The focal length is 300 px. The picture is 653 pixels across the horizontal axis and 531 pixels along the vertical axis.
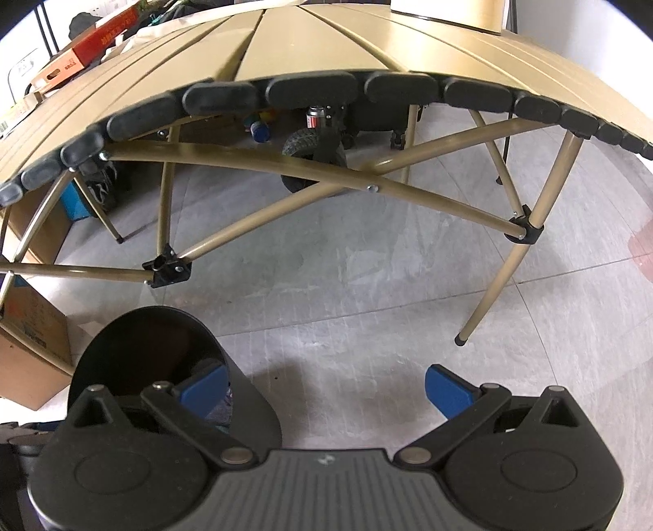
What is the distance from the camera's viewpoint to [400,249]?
670mm

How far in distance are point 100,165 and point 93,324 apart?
0.41 metres

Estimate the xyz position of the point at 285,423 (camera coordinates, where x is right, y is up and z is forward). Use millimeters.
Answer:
(-72, -221, 484)

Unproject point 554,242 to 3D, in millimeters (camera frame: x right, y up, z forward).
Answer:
(640, 145, 672)

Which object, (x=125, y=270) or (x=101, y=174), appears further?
(x=101, y=174)

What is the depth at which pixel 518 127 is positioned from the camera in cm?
18.4

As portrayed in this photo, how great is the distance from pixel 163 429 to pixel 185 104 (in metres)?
0.10

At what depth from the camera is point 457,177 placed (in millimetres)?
813

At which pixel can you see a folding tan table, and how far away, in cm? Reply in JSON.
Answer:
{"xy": [327, 41], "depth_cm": 11.4}

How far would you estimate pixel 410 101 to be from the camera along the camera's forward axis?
3.39 inches

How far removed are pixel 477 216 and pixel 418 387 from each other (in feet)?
1.15

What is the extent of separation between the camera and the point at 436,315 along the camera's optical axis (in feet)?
1.90

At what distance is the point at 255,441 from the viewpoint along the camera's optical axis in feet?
0.97

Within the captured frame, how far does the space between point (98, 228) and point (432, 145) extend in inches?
40.79

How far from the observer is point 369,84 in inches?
3.18

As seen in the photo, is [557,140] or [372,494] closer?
[372,494]

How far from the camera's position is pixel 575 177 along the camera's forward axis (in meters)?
0.85

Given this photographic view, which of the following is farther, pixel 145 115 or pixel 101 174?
pixel 101 174
